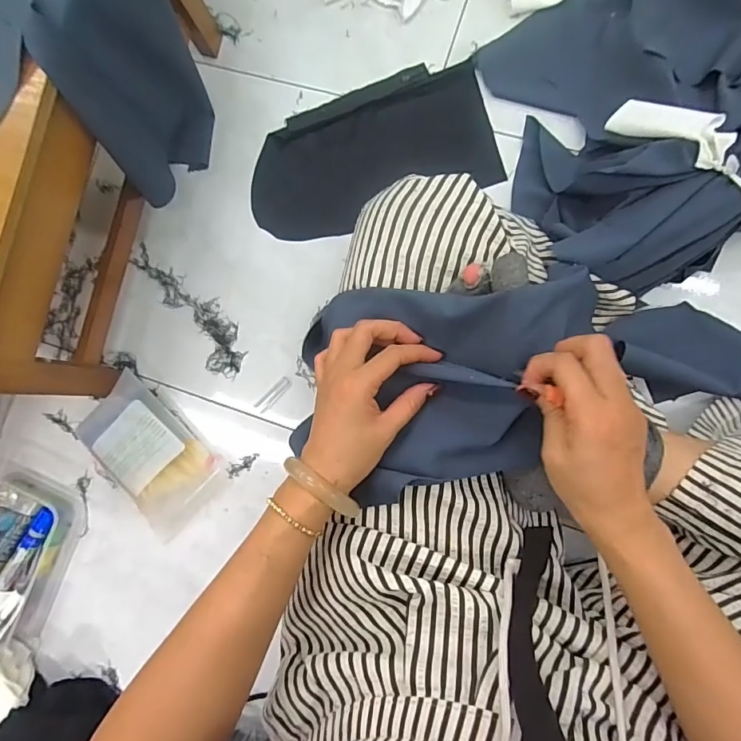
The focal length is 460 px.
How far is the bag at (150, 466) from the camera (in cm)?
54.6
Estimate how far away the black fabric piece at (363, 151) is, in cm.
55.2
